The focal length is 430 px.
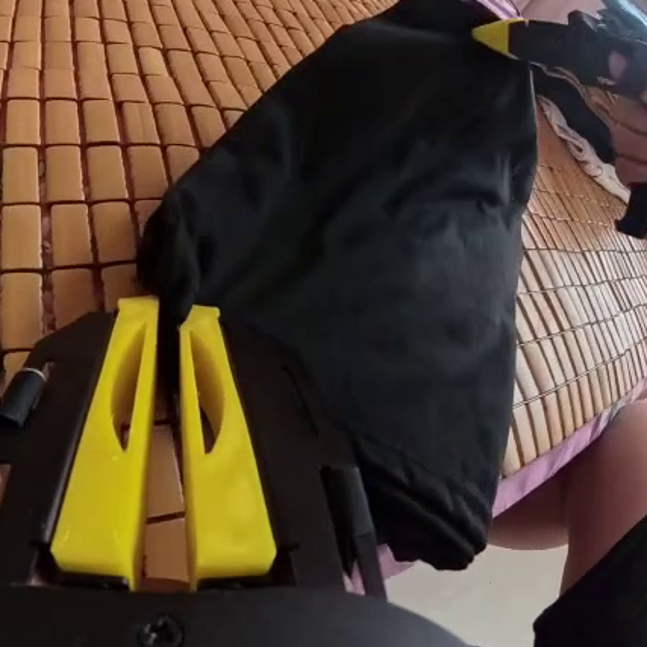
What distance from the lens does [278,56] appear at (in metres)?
0.317

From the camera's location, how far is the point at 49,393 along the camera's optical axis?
0.075 m

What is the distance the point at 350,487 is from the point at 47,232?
0.566 ft

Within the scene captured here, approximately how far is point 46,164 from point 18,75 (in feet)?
0.267

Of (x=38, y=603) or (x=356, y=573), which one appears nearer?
(x=38, y=603)

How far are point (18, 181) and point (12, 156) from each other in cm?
1.7

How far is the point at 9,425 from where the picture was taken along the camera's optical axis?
0.215 feet

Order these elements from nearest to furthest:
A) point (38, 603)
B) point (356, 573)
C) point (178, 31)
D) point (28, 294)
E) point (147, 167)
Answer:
point (38, 603), point (356, 573), point (28, 294), point (147, 167), point (178, 31)

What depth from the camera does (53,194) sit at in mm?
171

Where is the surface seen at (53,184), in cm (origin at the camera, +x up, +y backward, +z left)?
(6.9, -17.2, 12.9)

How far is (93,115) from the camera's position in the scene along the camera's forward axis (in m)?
0.199

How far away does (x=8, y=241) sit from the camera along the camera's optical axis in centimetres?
15.1

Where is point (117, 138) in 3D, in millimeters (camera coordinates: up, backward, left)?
(103, -201, 108)

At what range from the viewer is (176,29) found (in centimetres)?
27.3

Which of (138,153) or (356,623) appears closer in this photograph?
(356,623)

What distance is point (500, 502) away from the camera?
10.93 inches

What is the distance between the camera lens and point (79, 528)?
0.187ft

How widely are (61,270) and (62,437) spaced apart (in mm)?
123

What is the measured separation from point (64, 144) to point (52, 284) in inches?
3.40

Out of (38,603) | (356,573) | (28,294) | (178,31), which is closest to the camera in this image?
(38,603)

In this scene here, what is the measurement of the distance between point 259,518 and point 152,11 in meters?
0.374

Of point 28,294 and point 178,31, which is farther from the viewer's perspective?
point 178,31

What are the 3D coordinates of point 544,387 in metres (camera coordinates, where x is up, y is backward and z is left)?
(-0.046, -0.303, -0.165)
